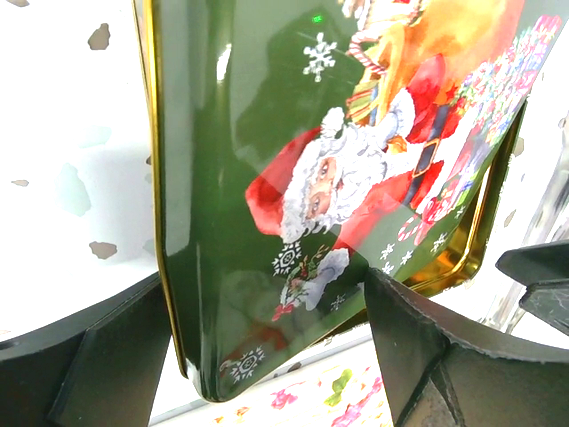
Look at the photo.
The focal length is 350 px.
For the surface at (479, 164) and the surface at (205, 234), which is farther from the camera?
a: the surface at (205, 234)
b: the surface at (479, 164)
b

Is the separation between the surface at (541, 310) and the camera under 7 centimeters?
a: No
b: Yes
a

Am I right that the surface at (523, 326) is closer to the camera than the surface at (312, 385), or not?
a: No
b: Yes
a

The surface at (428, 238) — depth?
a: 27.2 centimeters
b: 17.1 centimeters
b

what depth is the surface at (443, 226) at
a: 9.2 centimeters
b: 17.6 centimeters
b

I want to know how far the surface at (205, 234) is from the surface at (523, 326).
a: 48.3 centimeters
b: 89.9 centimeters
a

